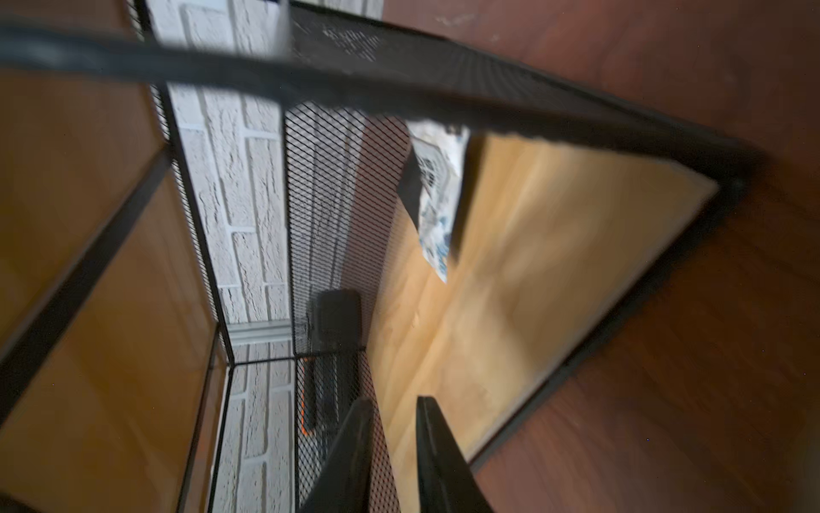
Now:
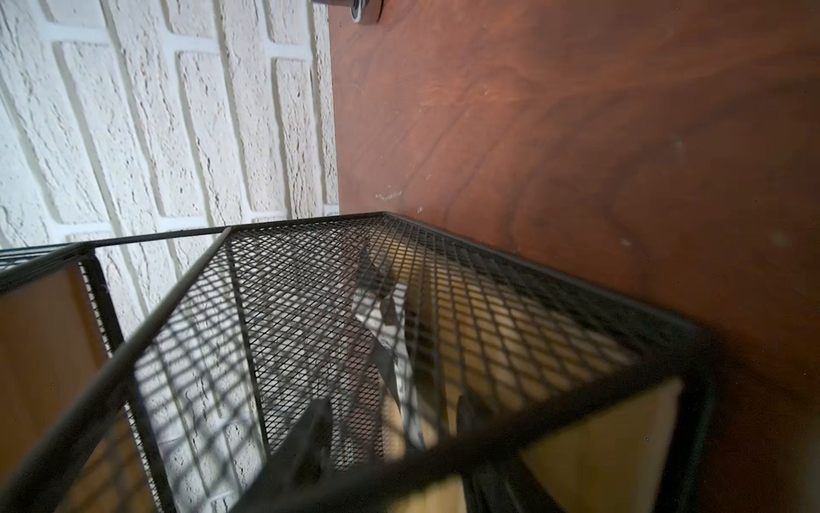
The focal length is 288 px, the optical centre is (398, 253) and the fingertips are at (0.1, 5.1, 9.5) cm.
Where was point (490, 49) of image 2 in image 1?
out of view
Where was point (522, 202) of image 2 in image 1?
[631, 33]
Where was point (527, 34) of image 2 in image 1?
out of view
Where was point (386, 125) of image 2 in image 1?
out of view
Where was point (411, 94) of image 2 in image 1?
out of view
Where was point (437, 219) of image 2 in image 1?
[515, 51]
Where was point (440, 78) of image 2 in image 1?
out of view
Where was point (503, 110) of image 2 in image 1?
out of view
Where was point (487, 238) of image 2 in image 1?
[569, 73]
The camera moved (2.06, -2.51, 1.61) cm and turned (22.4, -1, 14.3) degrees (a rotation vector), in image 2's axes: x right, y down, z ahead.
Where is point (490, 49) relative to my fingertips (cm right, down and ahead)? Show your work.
In image 1: out of view, so can't triangulate
Depth by eye ≈ 9.3 cm
Right of the camera ≈ 3.0 cm
Down from the camera ≈ -6.1 cm
From the fingertips = (right, down, depth) − fingertips = (3.0, -6.1, 9.3) − (0.1, 5.1, 9.5) = (2.9, -11.2, -0.2) cm
Would closing now pinch that exact spot? no
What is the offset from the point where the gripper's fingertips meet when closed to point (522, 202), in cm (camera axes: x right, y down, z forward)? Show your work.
In image 1: (631, 33)
Lens distortion: small, but non-square pixels can throw off triangulation
Depth by eye ≈ 8.8 cm
Right of the camera ≈ 3.8 cm
Down from the camera ≈ -1.4 cm
From the fingertips = (right, down, depth) − fingertips = (3.8, -1.4, 8.8) − (0.1, 5.1, 9.5) = (3.7, -6.5, -0.7) cm
Would closing now pinch that exact spot? no
